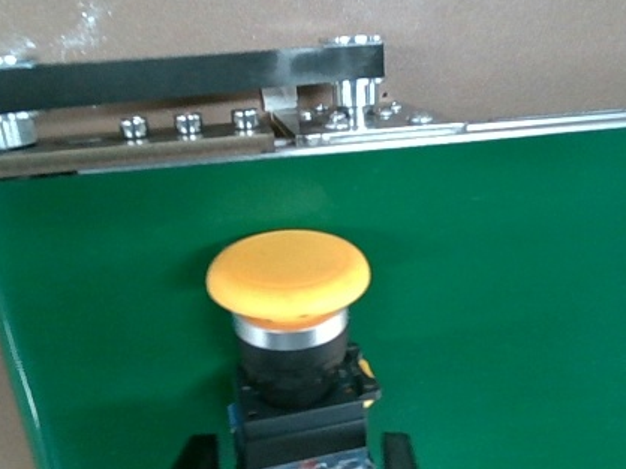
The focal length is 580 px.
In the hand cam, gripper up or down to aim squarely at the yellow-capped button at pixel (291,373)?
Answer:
up
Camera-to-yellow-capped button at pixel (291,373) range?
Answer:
6in
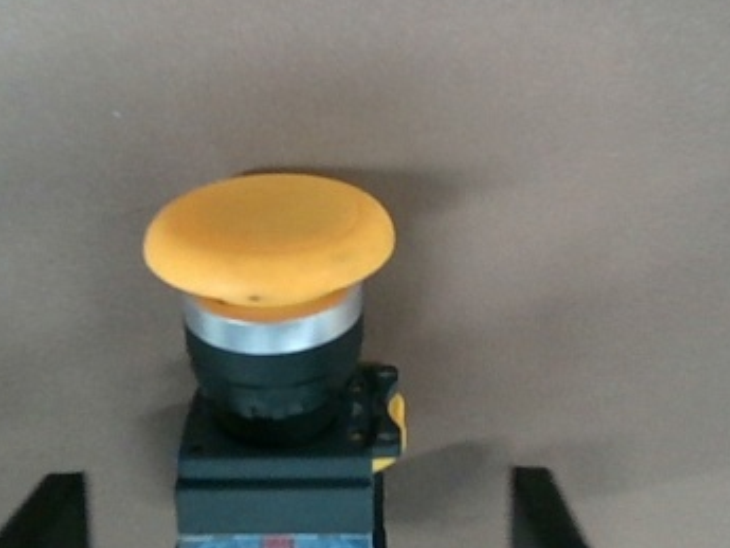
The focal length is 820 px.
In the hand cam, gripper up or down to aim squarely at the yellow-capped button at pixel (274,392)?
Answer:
up
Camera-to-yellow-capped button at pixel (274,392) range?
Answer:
5in
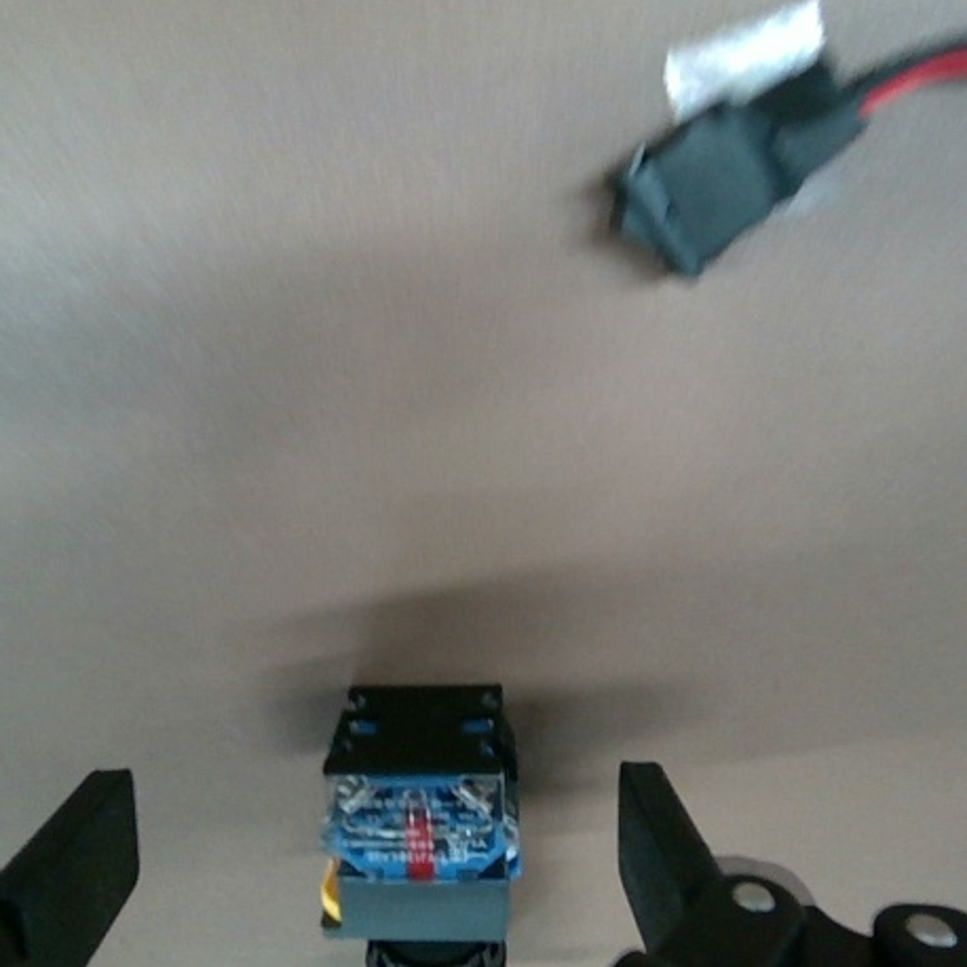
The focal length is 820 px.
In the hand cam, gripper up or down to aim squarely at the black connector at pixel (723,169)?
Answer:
up
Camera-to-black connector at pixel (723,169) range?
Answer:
5in
